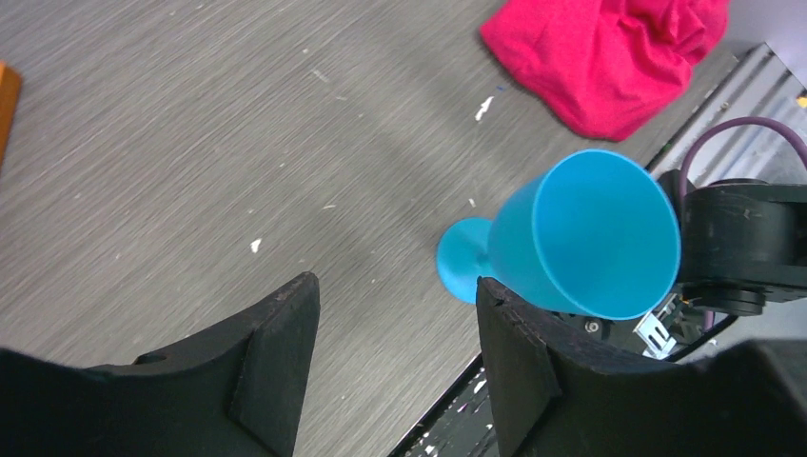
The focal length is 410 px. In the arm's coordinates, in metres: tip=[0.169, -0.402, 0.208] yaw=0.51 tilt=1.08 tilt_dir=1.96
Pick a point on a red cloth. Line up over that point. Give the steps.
Red cloth: pixel (603, 54)
Where the gripper would land: (348, 296)
Error right in the image ~ 0.215 m
Error up in the image ~ 0.213 m
Image right, in the arm's axes = (cos(yaw), sin(yaw)) = (cos(0.51), sin(0.51)) = (0.873, 0.488)
Image up, in the arm's axes = (-sin(yaw), cos(yaw)) = (-0.488, 0.873)
Move = error right * image right + error up * image up = 0.215 * (0.873, 0.488) + 0.213 * (-0.488, 0.873) = (0.084, 0.291) m
New position = tip + move = (0.169, -0.402) + (0.084, 0.291) = (0.253, -0.111) m
Length of the move = sqrt(0.084**2 + 0.291**2) = 0.303 m
Lined up to begin with (within 0.02 m)? 0.303 >= 0.02, so no
